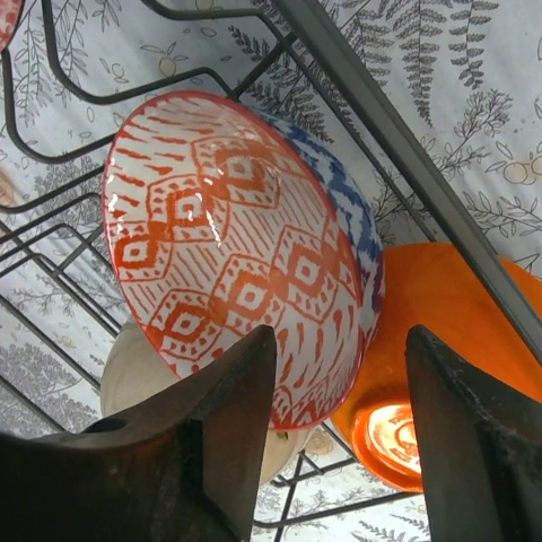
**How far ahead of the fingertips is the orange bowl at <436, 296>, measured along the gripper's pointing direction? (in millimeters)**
The orange bowl at <436, 296>: 28 mm.

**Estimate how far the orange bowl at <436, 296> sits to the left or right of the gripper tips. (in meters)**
0.035 m to the right to line up with the orange bowl at <436, 296>.

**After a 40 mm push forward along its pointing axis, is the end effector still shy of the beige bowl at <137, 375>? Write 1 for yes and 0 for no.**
0

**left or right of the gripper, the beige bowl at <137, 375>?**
I'd say left.

